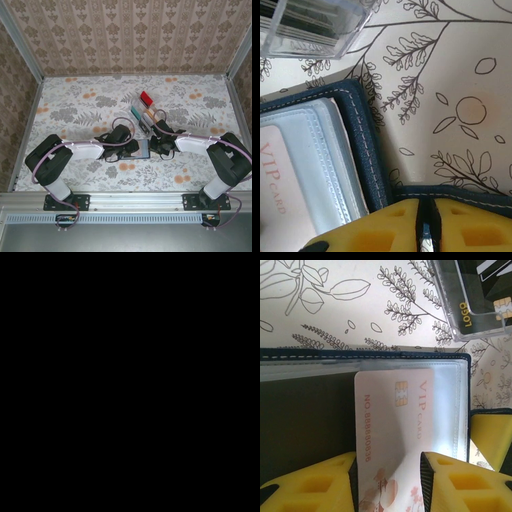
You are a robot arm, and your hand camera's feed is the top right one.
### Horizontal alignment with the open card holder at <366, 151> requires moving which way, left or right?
left

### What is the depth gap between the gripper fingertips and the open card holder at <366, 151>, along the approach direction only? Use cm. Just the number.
0.6

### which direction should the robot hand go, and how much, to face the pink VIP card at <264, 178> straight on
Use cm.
6.7 left / 0.0 up

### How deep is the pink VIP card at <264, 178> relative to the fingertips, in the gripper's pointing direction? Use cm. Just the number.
1.7

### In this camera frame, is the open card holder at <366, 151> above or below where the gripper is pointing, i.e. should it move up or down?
up

